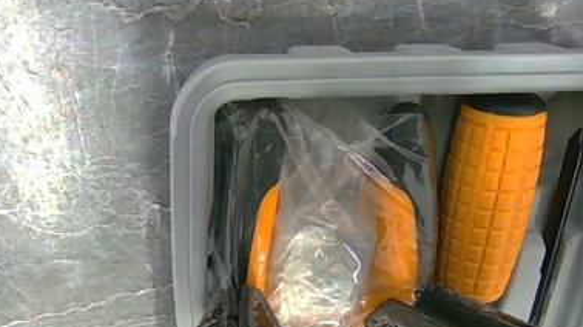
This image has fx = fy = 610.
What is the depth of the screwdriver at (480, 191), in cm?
14.7
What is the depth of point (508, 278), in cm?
16.3
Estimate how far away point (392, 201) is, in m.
0.15
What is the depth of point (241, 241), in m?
0.14
